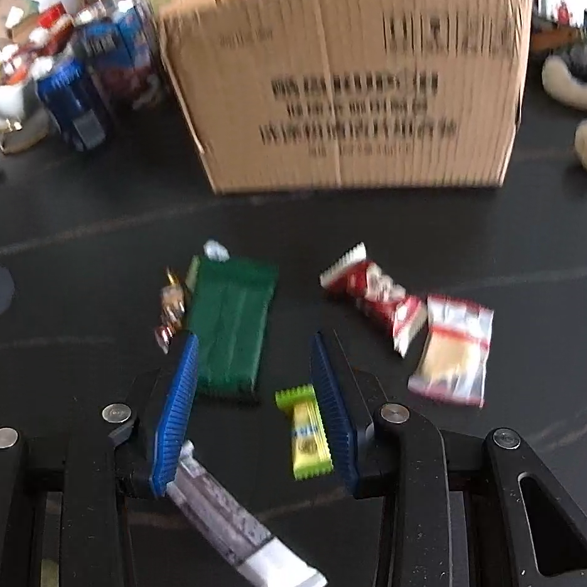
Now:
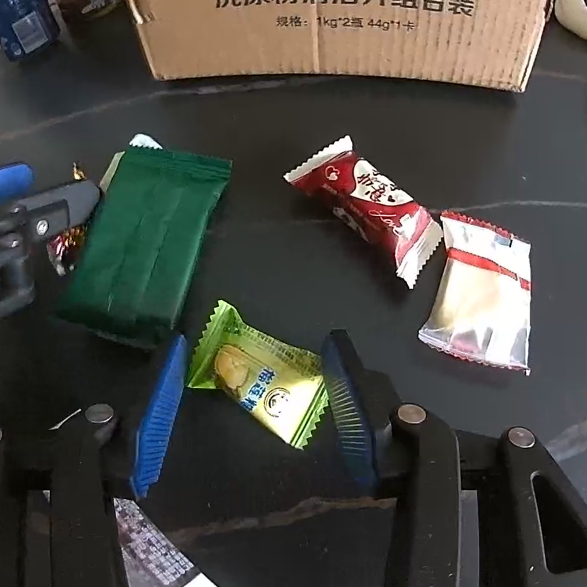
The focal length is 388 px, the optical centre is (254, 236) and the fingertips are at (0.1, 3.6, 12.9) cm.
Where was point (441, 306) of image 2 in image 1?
[424, 363]
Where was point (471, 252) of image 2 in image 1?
[447, 327]
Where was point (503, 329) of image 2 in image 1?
[466, 376]
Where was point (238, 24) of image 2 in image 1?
[278, 155]
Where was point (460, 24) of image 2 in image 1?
[447, 144]
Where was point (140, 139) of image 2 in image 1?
[211, 247]
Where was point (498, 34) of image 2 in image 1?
[478, 146]
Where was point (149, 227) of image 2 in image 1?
[228, 318]
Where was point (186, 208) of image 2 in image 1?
[250, 303]
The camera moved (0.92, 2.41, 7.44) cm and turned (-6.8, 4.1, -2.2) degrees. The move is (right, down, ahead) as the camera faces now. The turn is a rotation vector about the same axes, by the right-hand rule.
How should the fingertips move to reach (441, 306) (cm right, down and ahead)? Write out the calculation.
Same point in image 1: (424, 363)
Lens distortion: too large to triangulate
Depth: about 12.1 cm
Right of the camera: about 6.4 cm
Down from the camera: about 2.4 cm
Offset = (right, down, depth) - fingertips = (6.4, 2.4, 12.1) - (0.1, 3.6, 12.9) = (6.3, -1.2, -0.8) cm
Between the fingers? no
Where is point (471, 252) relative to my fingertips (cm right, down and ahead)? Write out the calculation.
Same point in image 1: (447, 327)
Lens distortion: significant, but it mostly cancels in the depth
With the camera's turn undone = (447, 327) rotated by (6.8, -4.1, 2.2) degrees = (407, 284)
Shift in x = 407 - 471 = -64 px
Pixels from centre = 407 - 254 = 153 px
Depth = (focal length * move right - pixels from centre * move ahead) / shift = (388 * 0.92 - 153 * 7.44) / (-64) = (356.96 - 1138.32) / (-64) = -781.36 / (-64) = 12.2 cm
Right of the camera: about 7.7 cm
Down from the camera: about 0.6 cm
Offset = (right, down, depth) - fingertips = (7.7, 0.6, 12.2) - (0.1, 3.6, 12.9) = (7.6, -3.0, -0.7) cm
Between the fingers? no
